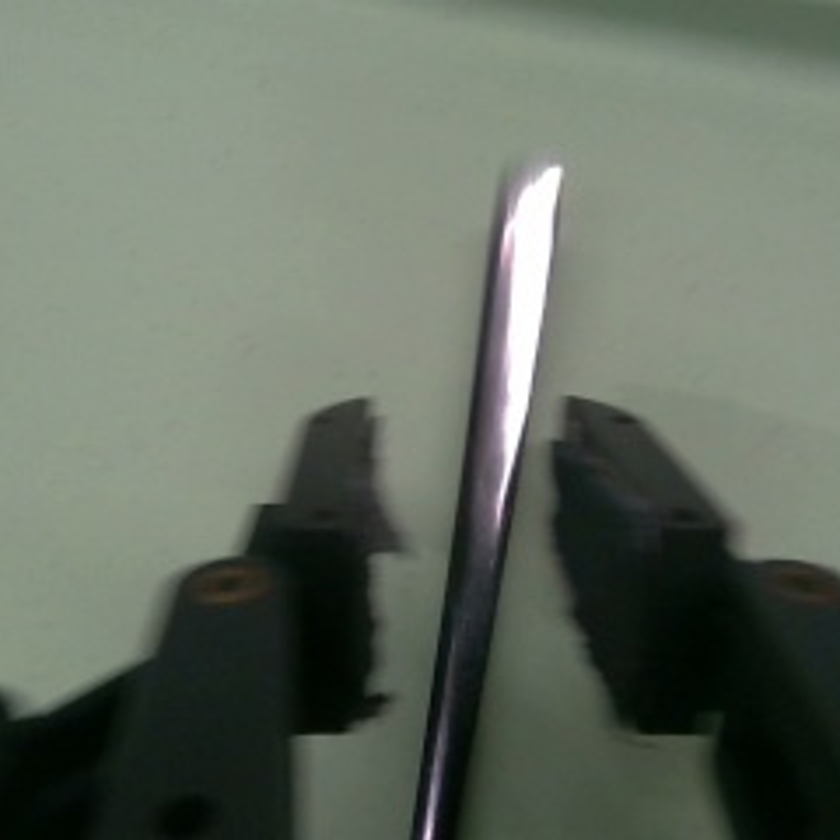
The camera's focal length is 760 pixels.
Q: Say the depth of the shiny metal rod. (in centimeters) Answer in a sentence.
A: The camera is separated from the shiny metal rod by 13cm.
